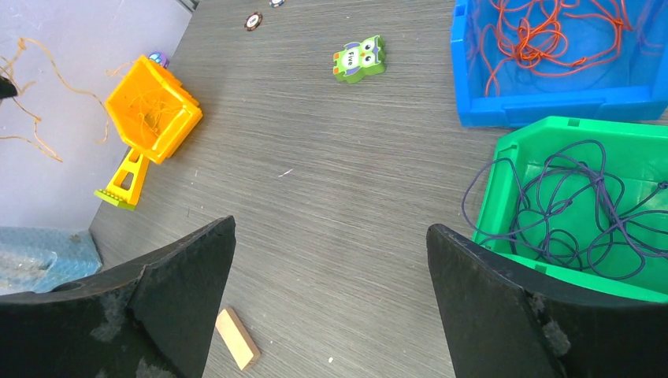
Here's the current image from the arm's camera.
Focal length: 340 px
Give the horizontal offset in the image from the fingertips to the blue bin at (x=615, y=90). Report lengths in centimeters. Right by 22 centimeters.
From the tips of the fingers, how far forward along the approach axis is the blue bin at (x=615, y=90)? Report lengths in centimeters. Around 15 centimeters.
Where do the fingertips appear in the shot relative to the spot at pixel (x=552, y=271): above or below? Above.
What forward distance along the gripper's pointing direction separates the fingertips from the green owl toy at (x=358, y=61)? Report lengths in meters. Around 0.34 meters.
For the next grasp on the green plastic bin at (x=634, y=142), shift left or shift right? Right.
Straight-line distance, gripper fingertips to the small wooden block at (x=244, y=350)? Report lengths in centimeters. Around 32 centimeters.
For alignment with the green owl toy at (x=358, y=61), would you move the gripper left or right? Right.
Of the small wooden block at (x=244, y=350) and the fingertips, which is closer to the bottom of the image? The small wooden block at (x=244, y=350).
